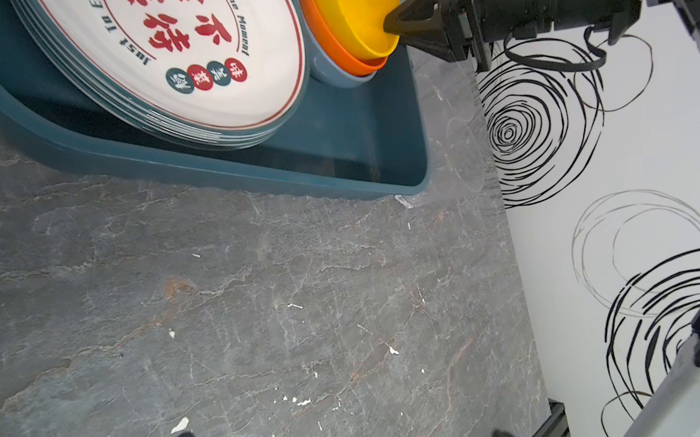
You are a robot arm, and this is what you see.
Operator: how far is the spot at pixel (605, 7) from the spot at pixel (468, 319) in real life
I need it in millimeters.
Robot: Around 363 mm
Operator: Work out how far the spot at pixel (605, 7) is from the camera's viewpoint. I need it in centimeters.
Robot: Around 28.8 cm
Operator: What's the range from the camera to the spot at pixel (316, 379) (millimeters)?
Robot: Around 302 mm
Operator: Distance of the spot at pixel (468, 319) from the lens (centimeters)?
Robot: Around 50.8 cm
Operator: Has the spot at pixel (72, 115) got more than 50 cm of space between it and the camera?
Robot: No
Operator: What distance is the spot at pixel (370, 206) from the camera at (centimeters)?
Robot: Around 41.3 cm
